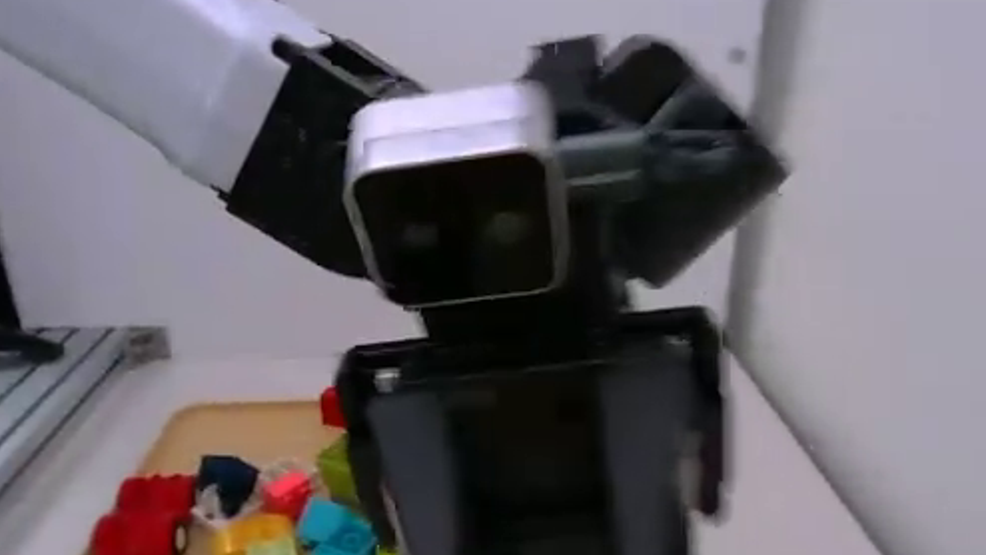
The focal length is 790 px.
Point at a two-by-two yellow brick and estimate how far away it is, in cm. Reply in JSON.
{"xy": [252, 544], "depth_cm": 55.0}
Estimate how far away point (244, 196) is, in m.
0.248
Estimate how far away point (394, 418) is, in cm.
19.0
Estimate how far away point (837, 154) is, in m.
0.658
